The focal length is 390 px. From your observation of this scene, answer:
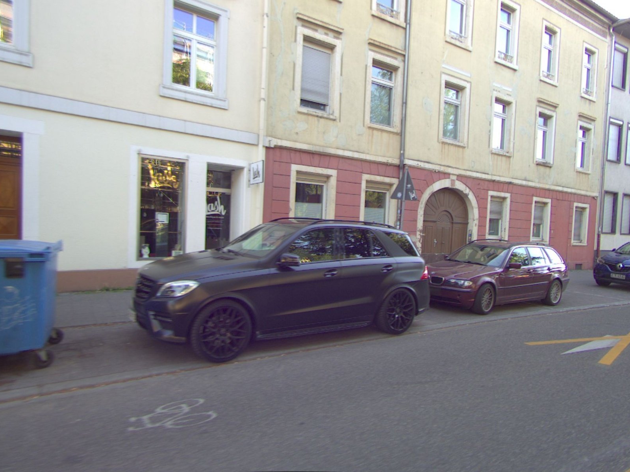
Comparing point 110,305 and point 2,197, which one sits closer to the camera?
point 110,305

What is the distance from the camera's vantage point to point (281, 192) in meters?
10.4

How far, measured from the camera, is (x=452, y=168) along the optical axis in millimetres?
13657

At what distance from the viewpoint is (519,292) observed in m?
8.84

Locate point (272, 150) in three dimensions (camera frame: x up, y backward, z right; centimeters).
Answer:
(219, -1025, -113)

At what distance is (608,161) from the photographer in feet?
66.3

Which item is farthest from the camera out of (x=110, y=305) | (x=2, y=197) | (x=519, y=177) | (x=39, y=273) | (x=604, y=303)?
(x=519, y=177)

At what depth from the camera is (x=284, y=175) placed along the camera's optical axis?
10400 mm

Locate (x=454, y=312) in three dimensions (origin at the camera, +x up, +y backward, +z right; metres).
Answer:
(-1.45, -7.73, 2.72)

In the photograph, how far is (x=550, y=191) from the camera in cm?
1746

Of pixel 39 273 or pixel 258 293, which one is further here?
pixel 258 293

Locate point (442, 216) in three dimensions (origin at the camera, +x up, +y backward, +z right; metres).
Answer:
(0.65, -14.00, 4.50)

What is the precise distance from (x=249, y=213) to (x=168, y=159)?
2333 mm

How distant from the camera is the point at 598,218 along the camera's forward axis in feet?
65.6

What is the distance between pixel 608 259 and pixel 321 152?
1009 cm

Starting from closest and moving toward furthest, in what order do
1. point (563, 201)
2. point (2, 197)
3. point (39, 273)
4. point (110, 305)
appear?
point (39, 273)
point (110, 305)
point (2, 197)
point (563, 201)

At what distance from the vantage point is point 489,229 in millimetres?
15809

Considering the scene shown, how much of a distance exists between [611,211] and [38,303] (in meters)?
24.6

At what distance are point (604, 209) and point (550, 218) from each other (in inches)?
214

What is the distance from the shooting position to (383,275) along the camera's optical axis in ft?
19.8

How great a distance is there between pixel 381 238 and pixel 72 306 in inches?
211

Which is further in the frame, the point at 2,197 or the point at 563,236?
the point at 563,236

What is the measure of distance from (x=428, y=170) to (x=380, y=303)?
819cm
